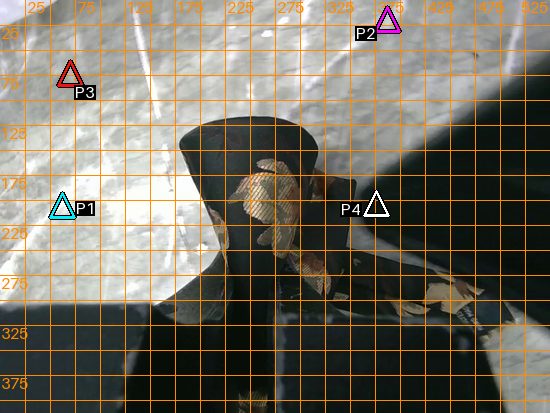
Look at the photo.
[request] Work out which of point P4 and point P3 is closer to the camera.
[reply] point P4
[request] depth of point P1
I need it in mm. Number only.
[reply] 194
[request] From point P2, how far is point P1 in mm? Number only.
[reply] 207
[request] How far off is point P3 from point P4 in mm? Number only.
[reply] 196
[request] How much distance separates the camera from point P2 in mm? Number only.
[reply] 173
